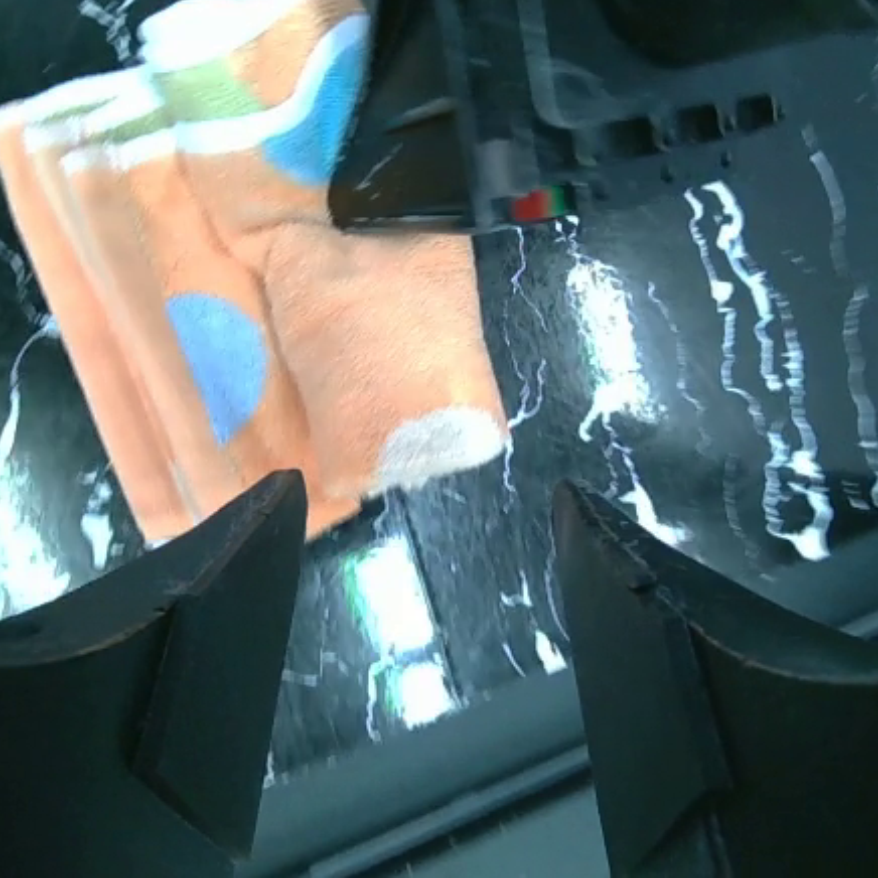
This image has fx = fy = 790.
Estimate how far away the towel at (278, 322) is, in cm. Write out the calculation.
Real size ≈ 14.7 cm
Edges: (152, 17), (356, 510)
Size in pixels = √((356 - 152)² + (510 - 17)²) = 534 px
Distance = focal length · real size / size in pixels = 790 · 14.7 / 534 = 21.7 cm
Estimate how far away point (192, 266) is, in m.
0.225
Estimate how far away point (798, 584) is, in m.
0.281
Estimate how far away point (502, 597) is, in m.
0.252
